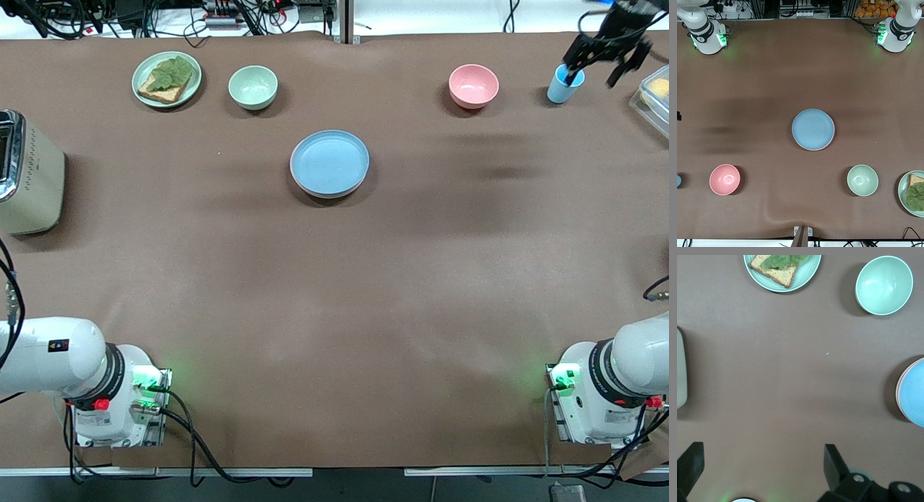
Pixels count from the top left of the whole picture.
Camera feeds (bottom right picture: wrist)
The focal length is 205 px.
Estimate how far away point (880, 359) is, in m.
0.576
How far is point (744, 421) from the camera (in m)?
0.633
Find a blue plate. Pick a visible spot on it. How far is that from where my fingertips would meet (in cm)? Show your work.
Where the fingertips would meet: at (764, 455), depth ≈ 16.4 cm
Blue plate: at (923, 393), depth ≈ 57.2 cm
Forward = object depth - fingertip depth = 57.2 - 16.4 = 40.8 cm
Right of the fingertips ≈ 42.3 cm
Down from the fingertips ≈ -1.9 cm
Straight-line distance = √(forward² + right² + down²) = √(40.8² + 42.3² + (-1.9)²) = 58.8 cm
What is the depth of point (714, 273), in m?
0.553
